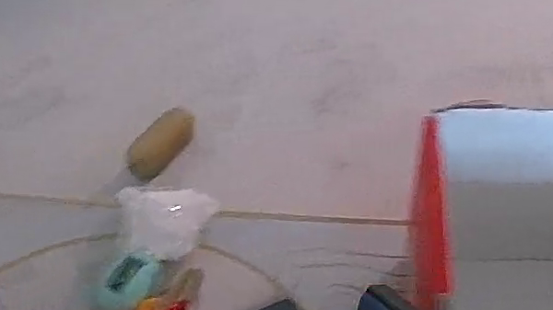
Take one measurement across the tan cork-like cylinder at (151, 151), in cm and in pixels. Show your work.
Physical span ≈ 5.6 cm
Edges: (130, 173), (191, 112)
Span in pixels = √((191 - 130)² + (173 - 112)²) = 86 px
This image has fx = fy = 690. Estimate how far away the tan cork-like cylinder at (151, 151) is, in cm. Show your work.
Distance = focal length × physical span / span in pixels = 690 × 5.6 / 86 = 44.9 cm
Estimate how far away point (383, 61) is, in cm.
47.5
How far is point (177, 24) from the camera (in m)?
0.537
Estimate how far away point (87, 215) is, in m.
0.416
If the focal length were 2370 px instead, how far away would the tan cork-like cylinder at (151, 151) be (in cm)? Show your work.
Distance = focal length × physical span / span in pixels = 2370 × 5.6 / 86 = 154.3 cm
